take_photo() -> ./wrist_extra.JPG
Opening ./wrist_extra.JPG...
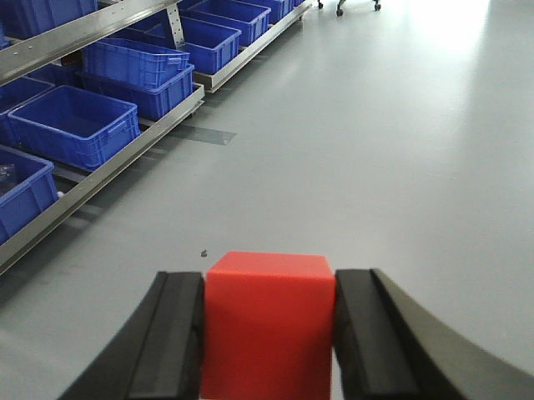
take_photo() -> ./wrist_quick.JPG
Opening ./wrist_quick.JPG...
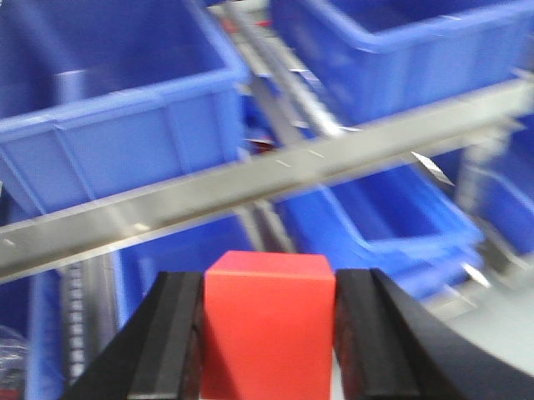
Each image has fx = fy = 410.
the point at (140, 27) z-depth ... 3 ft
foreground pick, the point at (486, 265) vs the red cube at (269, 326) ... the red cube at (269, 326)
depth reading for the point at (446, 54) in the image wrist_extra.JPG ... 9 ft
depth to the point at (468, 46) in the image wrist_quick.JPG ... 2 ft
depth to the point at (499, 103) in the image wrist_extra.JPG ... 7 ft
